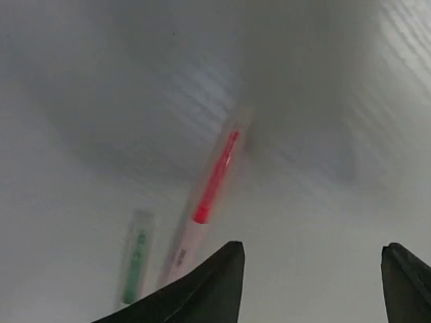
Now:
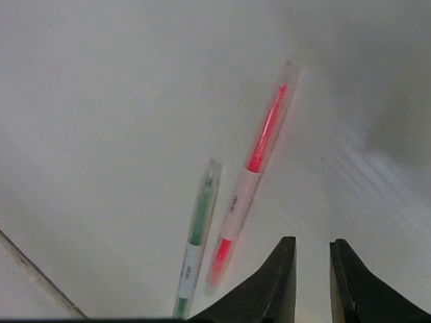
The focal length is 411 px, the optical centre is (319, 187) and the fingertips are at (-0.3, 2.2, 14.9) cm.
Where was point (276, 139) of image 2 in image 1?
[225, 188]
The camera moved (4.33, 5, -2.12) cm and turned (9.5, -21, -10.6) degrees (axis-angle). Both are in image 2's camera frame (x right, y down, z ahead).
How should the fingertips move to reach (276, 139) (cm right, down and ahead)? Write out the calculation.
Match in image 1: (225, 188)
Lens distortion: small
Corrected for the turn = (225, 188) rotated by (-9.5, 21, 10.6) degrees = (372, 253)
Disparity in y = 253 - 139 = 114 px
Pixels from centre = 253 - 187 = 66 px
Depth = (focal length × move down - pixels from centre × move ahead) / disparity = (411 × 5 - 66 × (-2.12)) / 114 = (2055 - (-139.92)) / 114 = 2194.92 / 114 = 19.3 cm
Right of the camera = (x - centre x) × depth / focal length = (276 - 319) × 19.3 / 411 = -2.0 cm
Down from the camera = (y - centre y) × depth / focal length = (139 - 187) × 19.3 / 411 = -2.3 cm
From the fingertips = (right, down, depth) - fingertips = (-2.0, -2.3, 19.3) - (-0.3, 2.2, 14.9) = (-1.7, -4.5, 4.4) cm
Between the fingers? no
